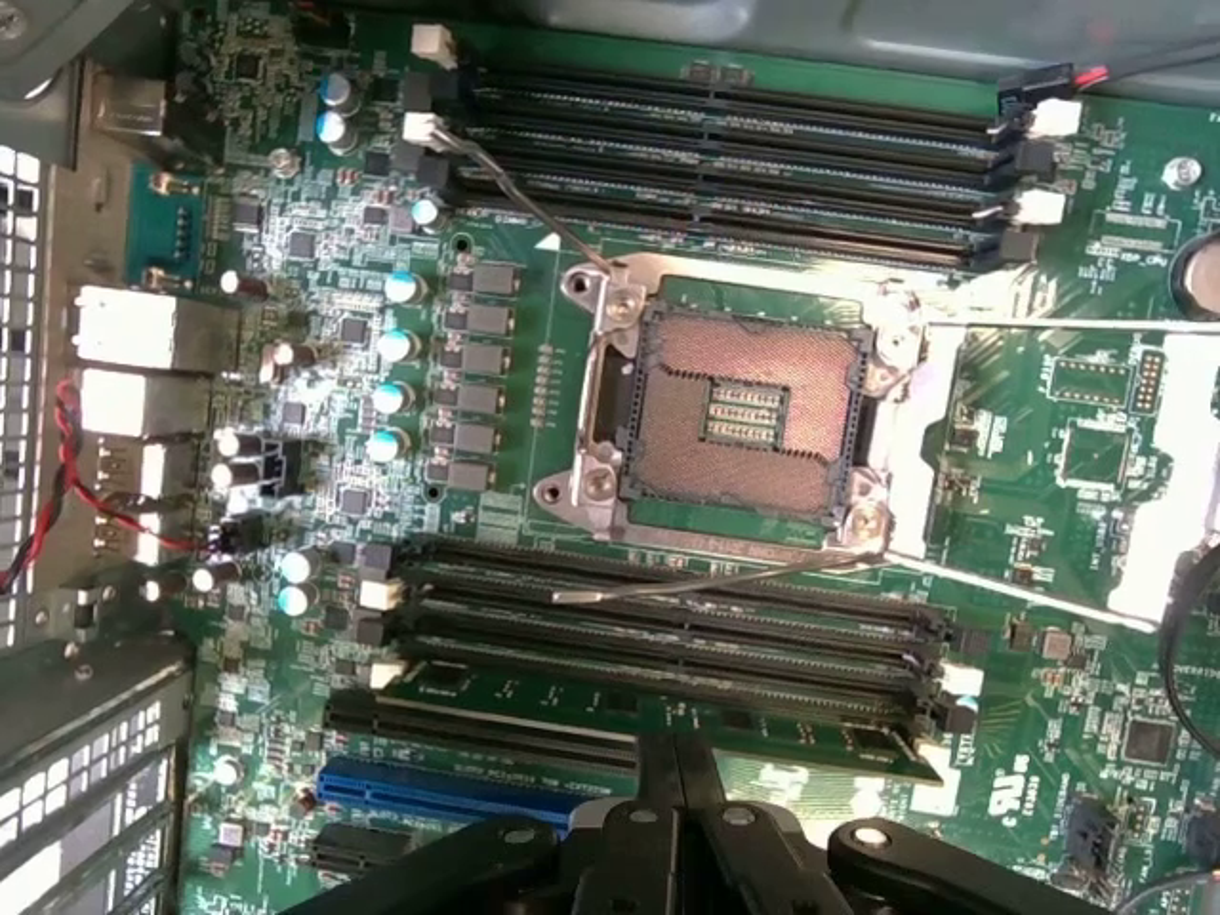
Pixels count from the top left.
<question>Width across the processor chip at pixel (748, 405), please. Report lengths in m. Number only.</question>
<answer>0.06</answer>
